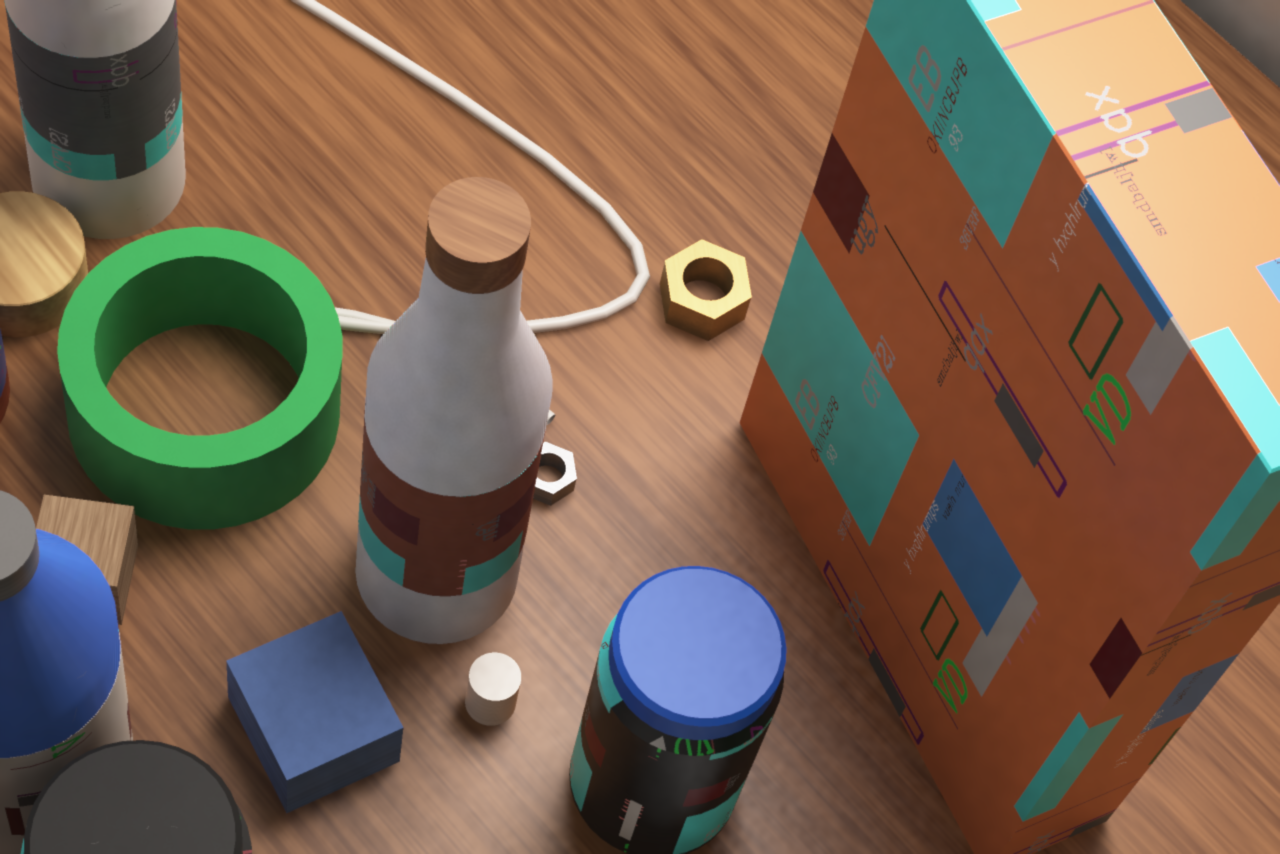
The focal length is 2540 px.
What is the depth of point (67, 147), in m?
0.939
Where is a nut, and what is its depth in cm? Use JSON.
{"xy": [566, 469], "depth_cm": 95.3}
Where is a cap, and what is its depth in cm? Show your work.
Location: (492, 688)
Edges: (487, 724), (499, 653)
Size in pixels = sqrt((499 - 487)^2 + (724 - 653)^2) = 72 px
Actual size: about 2.7 cm
Depth = focal length * actual size / size in pixels = 2540 * 2.7 / 72 = 95.2 cm
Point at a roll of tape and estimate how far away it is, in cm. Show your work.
Location: (190, 295)
Edges: (199, 227), (199, 529)
Size in pixels = 529 - 227 = 302 px
Actual size: about 11.2 cm
Depth = focal length * actual size / size in pixels = 2540 * 11.2 / 302 = 94.2 cm
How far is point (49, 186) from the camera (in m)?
0.970
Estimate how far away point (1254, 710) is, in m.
0.951
